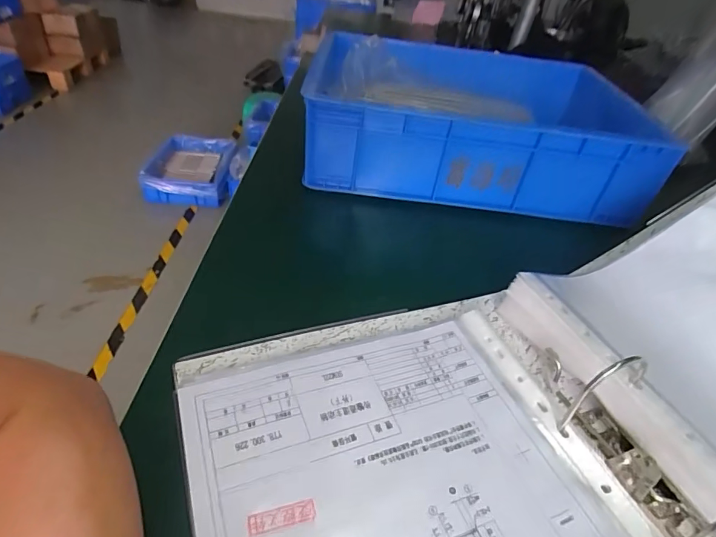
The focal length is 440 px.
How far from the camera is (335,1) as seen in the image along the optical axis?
1.649 m

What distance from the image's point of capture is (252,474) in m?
0.247

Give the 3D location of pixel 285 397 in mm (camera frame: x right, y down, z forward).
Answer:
(-47, 84, 286)

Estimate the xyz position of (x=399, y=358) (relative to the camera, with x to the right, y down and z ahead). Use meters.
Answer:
(0.031, 0.067, 0.324)

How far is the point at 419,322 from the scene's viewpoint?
360 mm

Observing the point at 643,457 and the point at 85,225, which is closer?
the point at 643,457

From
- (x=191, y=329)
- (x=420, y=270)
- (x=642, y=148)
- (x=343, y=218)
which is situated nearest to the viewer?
(x=191, y=329)

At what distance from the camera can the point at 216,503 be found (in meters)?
0.233

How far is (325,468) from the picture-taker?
0.837 ft

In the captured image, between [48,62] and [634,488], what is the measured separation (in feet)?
8.146

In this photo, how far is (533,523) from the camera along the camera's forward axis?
0.245 metres

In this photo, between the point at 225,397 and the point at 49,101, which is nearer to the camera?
the point at 225,397

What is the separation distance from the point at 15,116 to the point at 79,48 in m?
0.432

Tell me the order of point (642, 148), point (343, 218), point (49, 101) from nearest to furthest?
point (642, 148)
point (343, 218)
point (49, 101)

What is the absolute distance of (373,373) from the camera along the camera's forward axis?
31.2cm

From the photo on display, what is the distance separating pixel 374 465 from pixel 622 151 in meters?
0.399

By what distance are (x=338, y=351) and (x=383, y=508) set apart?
110mm

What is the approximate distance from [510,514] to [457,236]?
1.161 ft

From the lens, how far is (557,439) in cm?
28.5

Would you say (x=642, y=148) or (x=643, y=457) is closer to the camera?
(x=643, y=457)

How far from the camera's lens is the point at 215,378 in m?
0.294

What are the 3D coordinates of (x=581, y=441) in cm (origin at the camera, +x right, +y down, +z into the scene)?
(14.5, 11.2, 28.4)

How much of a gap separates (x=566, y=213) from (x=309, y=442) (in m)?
0.394
